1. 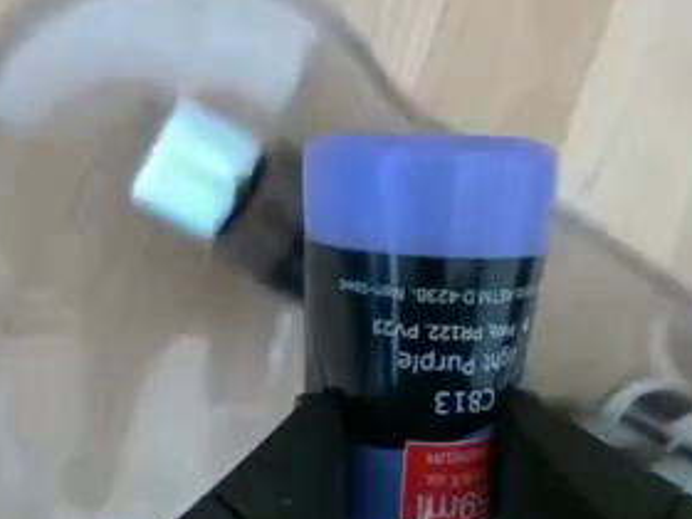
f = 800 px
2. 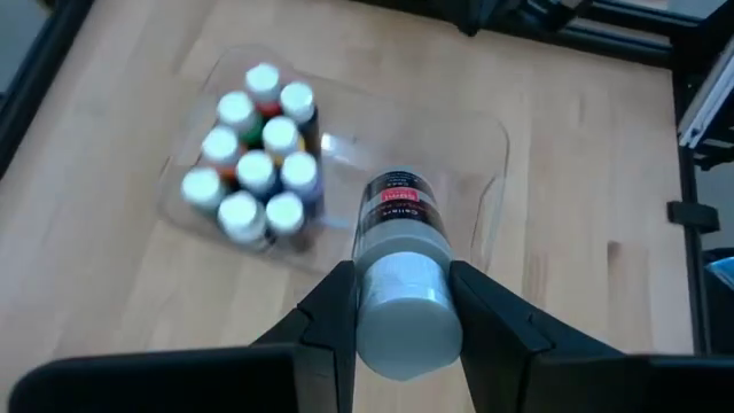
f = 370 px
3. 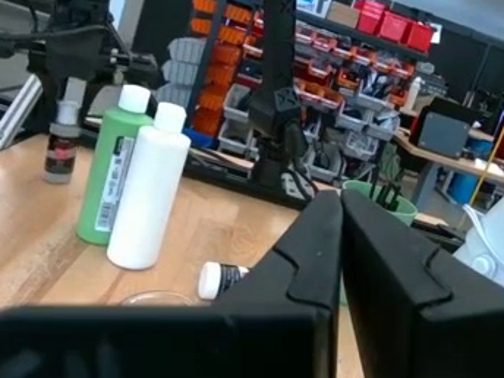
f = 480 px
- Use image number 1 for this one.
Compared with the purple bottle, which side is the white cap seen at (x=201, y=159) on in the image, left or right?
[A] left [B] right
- A
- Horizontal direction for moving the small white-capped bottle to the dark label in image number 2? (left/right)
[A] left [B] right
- B
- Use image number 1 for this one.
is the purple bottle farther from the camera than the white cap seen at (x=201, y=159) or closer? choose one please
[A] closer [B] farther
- A
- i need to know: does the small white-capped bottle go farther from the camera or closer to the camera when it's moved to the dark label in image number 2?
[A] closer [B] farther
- A
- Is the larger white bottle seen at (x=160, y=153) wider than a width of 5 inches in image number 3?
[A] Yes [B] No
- B
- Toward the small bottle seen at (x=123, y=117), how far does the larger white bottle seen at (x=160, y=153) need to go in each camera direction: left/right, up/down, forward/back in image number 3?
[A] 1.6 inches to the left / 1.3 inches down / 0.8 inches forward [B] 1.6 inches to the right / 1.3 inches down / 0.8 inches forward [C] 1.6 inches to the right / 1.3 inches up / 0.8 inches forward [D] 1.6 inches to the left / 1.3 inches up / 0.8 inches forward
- D
